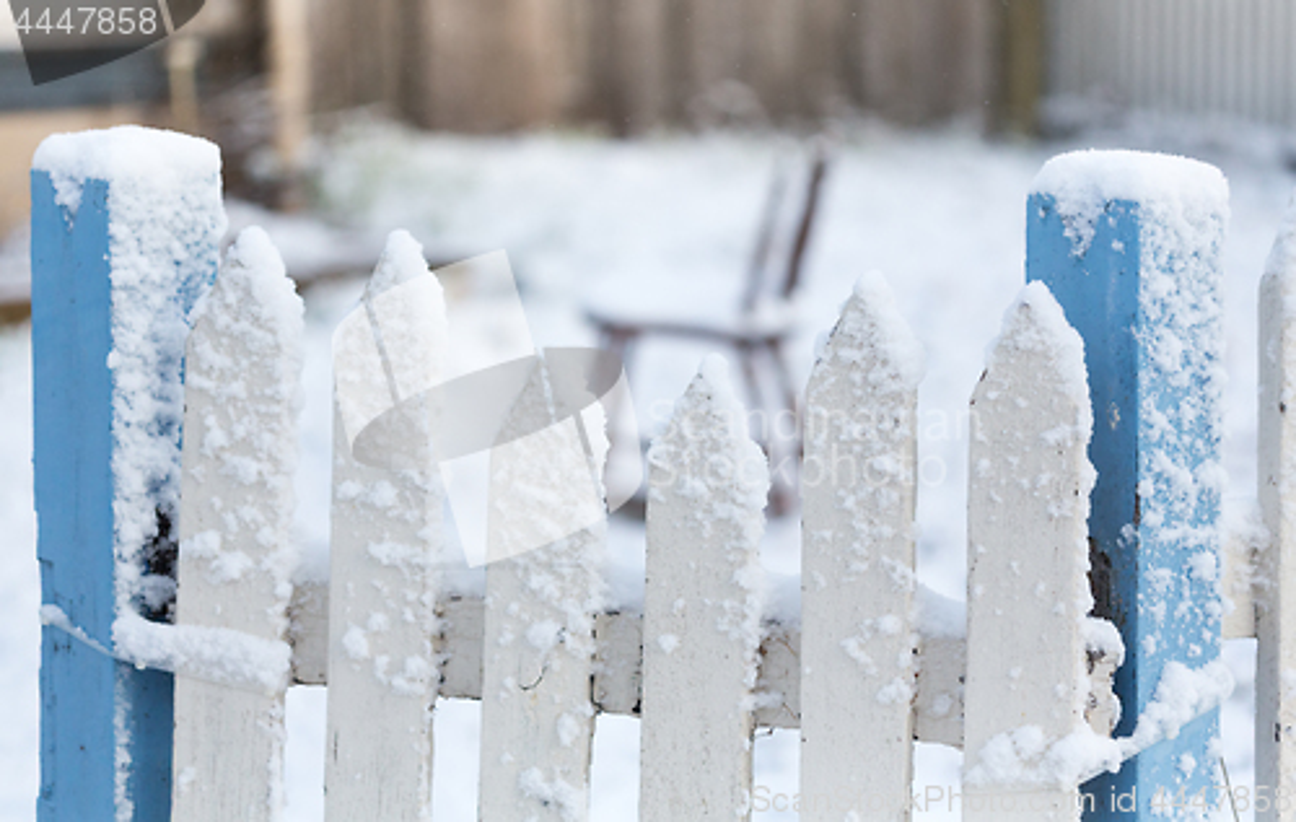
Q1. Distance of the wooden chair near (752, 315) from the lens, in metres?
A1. 3.358 m.

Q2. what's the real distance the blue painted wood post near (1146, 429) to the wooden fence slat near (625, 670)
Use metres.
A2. 0.489 m or so.

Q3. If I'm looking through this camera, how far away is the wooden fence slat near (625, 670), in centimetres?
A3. About 151.2 cm.

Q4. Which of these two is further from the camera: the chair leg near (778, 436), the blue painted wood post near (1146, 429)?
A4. It's the chair leg.

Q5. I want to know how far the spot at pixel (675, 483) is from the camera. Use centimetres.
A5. Maybe 148.9 cm.

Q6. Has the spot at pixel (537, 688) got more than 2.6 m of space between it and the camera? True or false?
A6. false

